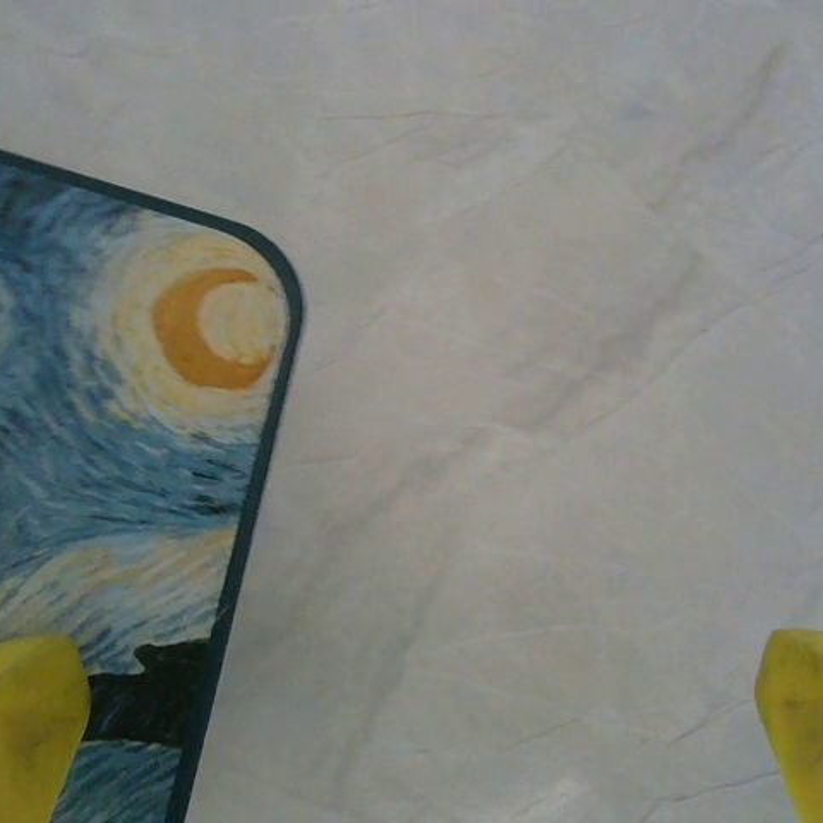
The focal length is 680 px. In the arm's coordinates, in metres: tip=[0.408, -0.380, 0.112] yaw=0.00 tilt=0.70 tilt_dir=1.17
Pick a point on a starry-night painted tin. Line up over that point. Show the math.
Starry-night painted tin: pixel (45, 446)
Where the gripper would land: (312, 606)
Gap right in the picture ≈ -0.067 m
Gap up in the picture ≈ 0.040 m
Picture right, in the arm's axes = (cos(yaw), sin(yaw)) = (cos(0.00), sin(0.00)) = (1.000, 0.000)
Picture up, in the arm's axes = (-sin(yaw), cos(yaw)) = (0.000, 1.000)
Move = gap right × picture right + gap up × picture up = -0.067 × (1.000, 0.000) + 0.040 × (0.000, 1.000) = (-0.067, 0.040) m
Goal = tip + move = (0.408, -0.380) + (-0.067, 0.040) = (0.341, -0.340) m
Distance to move = √((-0.067)² + 0.040²) = 0.078 m
Lined up already (within 0.02 m)? 0.078 ≥ 0.02, so no
